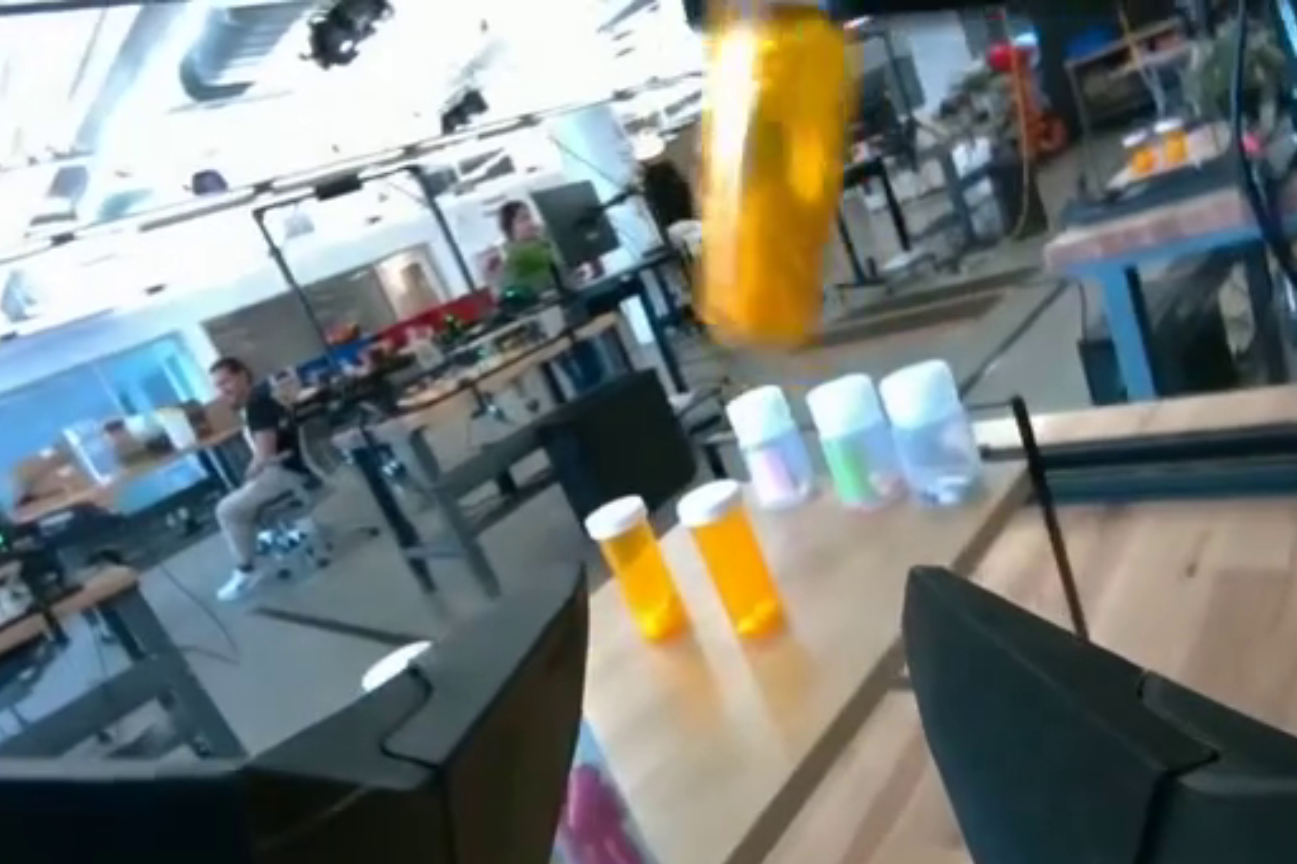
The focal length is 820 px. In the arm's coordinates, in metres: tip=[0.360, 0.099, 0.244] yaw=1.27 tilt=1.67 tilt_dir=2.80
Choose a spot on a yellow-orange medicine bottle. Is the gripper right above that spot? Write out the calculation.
Yellow-orange medicine bottle: at (713, 510)
Spot straight below the gripper: below the image
Gap right in the image ~ -0.019 m
Gap up in the image ~ 0.204 m
Image right, in the arm's axes = (cos(yaw), sin(yaw)) = (cos(1.27), sin(1.27)) = (0.296, 0.955)
Image up, in the arm's axes = (-sin(yaw), cos(yaw)) = (-0.955, 0.296)
Move = gap right * image right + gap up * image up = -0.019 * (0.296, 0.955) + 0.204 * (-0.955, 0.296) = (-0.200, 0.042) m
Goal = tip + move = (0.360, 0.099) + (-0.200, 0.042) = (0.160, 0.141) m
Length of the move = sqrt((-0.200)**2 + 0.042**2) = 0.204 m
Lined up (within 0.02 m)? 0.204 >= 0.02, so no
